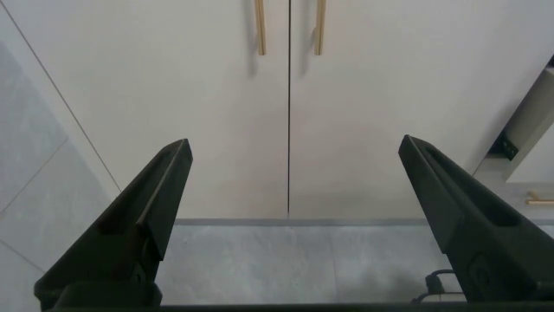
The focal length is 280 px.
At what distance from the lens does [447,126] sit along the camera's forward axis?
0.492 meters

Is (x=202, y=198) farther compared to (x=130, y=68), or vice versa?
(x=202, y=198)

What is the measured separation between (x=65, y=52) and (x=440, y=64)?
542mm

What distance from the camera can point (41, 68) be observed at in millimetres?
420

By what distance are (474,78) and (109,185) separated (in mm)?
720

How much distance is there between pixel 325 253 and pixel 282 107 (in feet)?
1.444

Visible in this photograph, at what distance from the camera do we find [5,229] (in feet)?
1.347

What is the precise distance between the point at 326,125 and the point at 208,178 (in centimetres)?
26.3

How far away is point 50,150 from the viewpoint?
1.594ft

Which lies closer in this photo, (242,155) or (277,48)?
(277,48)

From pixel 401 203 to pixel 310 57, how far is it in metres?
0.421

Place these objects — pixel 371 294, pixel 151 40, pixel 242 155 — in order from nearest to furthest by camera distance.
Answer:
pixel 151 40
pixel 242 155
pixel 371 294

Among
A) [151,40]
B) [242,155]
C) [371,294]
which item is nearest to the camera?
[151,40]

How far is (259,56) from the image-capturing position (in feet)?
1.309

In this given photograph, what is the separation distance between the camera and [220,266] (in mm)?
711

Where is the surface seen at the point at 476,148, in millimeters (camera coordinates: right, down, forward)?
(382, -21, 530)

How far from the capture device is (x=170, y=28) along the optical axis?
1.216 feet

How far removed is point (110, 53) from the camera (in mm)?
396

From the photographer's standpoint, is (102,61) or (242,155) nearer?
(102,61)

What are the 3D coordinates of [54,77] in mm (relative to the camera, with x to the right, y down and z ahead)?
(-337, -125, 423)

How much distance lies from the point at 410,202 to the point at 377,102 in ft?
1.010

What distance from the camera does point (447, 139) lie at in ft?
1.684

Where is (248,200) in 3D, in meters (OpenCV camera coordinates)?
(-0.060, 0.090, 0.623)
